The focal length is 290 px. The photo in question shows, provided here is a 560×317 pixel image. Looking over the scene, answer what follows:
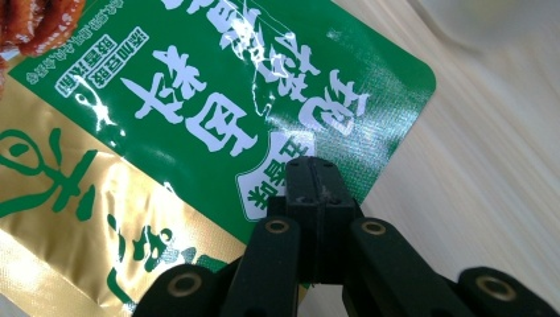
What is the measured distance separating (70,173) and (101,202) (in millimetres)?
18

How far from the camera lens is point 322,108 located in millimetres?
121

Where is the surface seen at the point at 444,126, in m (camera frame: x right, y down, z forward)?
(0.069, -0.014, 0.120)

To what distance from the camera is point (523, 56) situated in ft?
0.422

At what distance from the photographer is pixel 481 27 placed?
0.419 ft

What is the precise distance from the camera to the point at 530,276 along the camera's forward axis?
0.359ft

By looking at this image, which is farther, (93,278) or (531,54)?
(531,54)

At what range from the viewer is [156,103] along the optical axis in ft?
0.392

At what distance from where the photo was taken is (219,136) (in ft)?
0.388

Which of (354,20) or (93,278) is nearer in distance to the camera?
(93,278)

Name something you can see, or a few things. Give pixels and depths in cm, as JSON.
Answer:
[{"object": "pouch", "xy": [198, 99], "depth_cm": 12.1}]

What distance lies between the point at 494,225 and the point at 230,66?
0.412ft

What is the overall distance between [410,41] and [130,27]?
12.4 centimetres

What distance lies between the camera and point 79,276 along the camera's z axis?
0.355 feet

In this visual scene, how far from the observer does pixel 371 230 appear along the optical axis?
0.228 feet

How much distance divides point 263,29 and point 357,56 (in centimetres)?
4.3

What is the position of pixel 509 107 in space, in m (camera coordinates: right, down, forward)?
(0.099, -0.022, 0.123)
